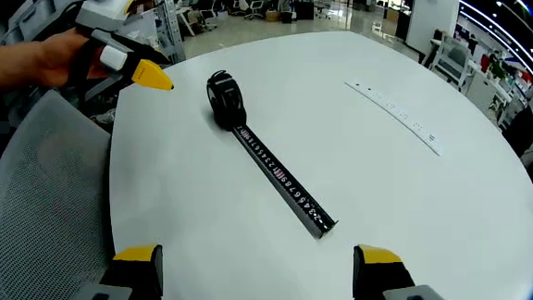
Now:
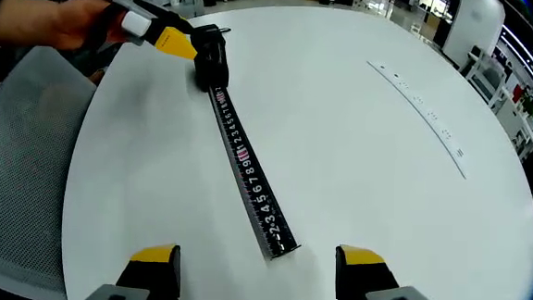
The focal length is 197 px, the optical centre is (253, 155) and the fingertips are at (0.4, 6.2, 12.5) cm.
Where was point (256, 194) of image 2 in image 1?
[298, 198]
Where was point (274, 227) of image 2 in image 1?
[316, 215]
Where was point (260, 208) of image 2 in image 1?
[303, 206]
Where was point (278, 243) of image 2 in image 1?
[322, 225]
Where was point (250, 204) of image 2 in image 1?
[296, 205]
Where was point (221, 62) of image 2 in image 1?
[240, 107]
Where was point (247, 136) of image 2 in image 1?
[278, 160]
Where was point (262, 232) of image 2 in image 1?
[310, 221]
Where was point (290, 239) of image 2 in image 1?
[329, 220]
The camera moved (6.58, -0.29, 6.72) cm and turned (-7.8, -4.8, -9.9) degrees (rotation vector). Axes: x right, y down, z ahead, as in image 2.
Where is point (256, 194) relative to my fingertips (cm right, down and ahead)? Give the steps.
Same point in image 1: (298, 198)
Lens distortion: small
Without the rotation = (298, 198) rotated by (7.8, 4.8, 9.9) degrees = (309, 180)
Disparity in x = 309 - 256 = 53 px
Pixels from centre = 309 - 253 = 56 px
Depth = (focal length * move right - pixels from centre * move ahead) / disparity = (197 * 6.58 - 56 * 6.72) / 53 = (1296.26 - 376.32) / 53 = 919.94 / 53 = 17.4 cm
Right of the camera = (x - centre x) * depth / focal length = (256 - 253) * 17.4 / 197 = 0.3 cm
Down from the camera = (y - centre y) * depth / focal length = (194 - 155) * 17.4 / 197 = 3.4 cm
From the fingertips = (right, down, depth) - fingertips = (0.3, 3.4, 17.4) - (0.4, 6.2, 12.5) = (-0.1, -2.8, 4.9) cm
Between the fingers? no
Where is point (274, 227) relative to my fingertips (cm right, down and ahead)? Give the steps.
Same point in image 1: (316, 215)
Lens distortion: too large to triangulate
Depth ~ 15.3 cm
Right of the camera ~ 1.7 cm
Down from the camera ~ 5.8 cm
From the fingertips = (right, down, depth) - fingertips = (1.7, 5.8, 15.3) - (0.4, 6.2, 12.5) = (1.3, -0.4, 2.8) cm
Between the fingers? no
